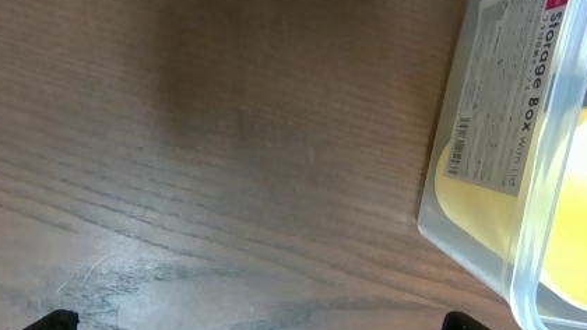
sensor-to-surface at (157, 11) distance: 8.3 in
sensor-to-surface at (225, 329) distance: 9.2 in
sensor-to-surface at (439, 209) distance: 9.4 in
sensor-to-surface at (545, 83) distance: 6.2 in
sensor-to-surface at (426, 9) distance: 9.3 in
